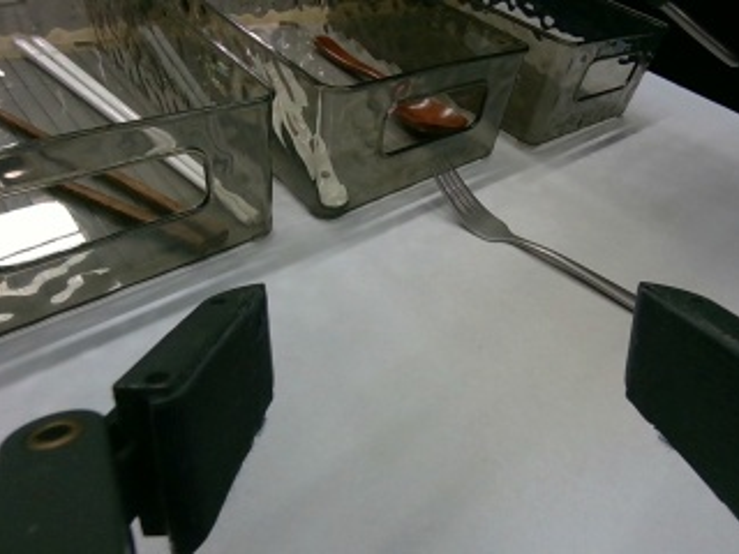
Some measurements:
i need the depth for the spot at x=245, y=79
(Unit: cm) 22.7 centimetres
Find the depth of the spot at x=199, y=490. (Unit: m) 0.071 metres
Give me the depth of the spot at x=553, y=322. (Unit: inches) 9.6 inches
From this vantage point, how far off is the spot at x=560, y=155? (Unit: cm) 36.4 centimetres
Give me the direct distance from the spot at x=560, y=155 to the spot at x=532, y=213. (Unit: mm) 86 millimetres
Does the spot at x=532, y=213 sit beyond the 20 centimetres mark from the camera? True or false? true
